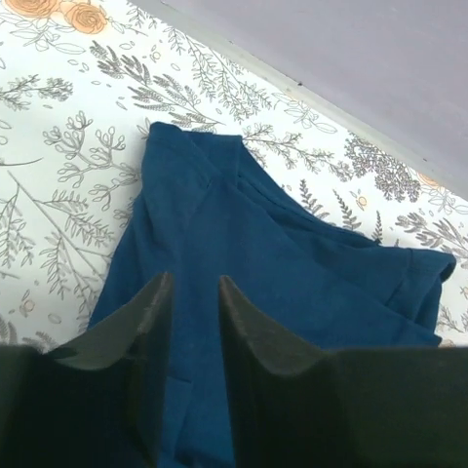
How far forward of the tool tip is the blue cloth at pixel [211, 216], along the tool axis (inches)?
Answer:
3.7
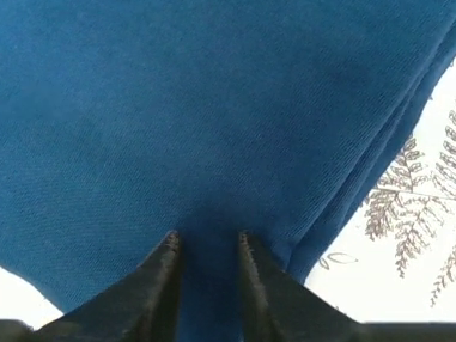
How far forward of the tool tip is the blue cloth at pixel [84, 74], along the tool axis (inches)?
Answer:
1.3
